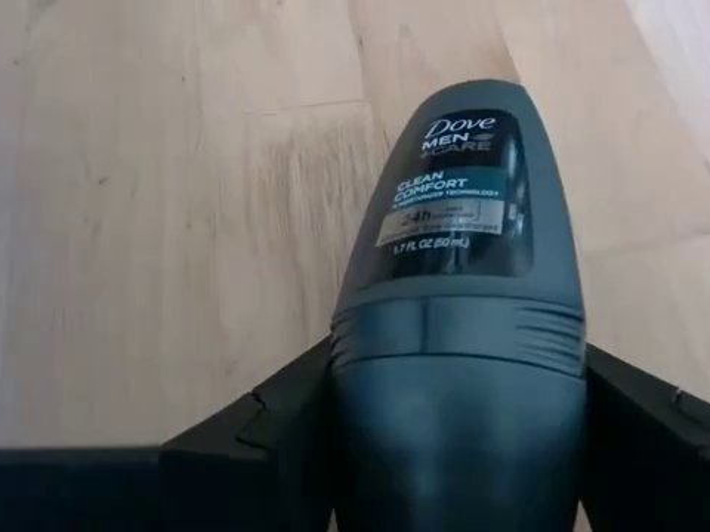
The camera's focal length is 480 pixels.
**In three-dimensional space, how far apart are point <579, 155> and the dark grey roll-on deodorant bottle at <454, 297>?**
The distance is about 8.5cm.

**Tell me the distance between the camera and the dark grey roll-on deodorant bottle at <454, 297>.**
Around 7.5cm.

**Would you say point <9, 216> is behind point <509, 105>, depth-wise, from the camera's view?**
yes

